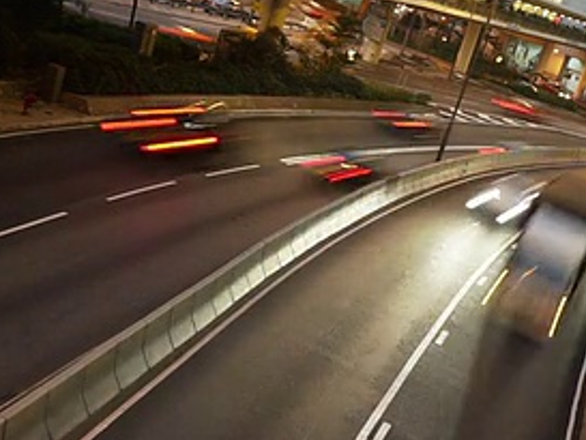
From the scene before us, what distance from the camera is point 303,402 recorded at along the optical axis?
16.8 metres

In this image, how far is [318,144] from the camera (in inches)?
1540

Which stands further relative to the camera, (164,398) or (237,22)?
(237,22)

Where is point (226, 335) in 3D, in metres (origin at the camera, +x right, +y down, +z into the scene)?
(-1.37, 2.46, 18.88)

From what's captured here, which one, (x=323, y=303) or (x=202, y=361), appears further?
(x=323, y=303)

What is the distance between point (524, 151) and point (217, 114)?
19149mm

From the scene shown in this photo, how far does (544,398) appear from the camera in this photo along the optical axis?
798 inches

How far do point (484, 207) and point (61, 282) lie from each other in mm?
22556

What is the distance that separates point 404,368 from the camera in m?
19.7

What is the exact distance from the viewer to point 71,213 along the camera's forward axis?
22.7 metres

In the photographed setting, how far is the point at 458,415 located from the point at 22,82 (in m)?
20.0

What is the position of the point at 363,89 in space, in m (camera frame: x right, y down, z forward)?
(4.29, -7.82, 52.70)

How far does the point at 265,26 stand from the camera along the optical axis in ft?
165

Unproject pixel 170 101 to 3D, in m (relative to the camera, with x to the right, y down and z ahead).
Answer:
(-4.72, -4.64, 36.10)

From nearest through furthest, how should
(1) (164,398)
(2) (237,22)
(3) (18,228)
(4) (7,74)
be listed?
(1) (164,398) < (3) (18,228) < (4) (7,74) < (2) (237,22)

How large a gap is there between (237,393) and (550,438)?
697cm

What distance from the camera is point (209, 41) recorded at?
48.1 metres

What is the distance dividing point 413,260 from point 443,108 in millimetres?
34353

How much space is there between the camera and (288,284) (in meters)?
22.8

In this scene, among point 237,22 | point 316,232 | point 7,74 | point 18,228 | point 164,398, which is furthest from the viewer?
point 237,22

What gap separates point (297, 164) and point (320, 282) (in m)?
11.6

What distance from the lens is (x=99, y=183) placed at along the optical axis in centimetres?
2548
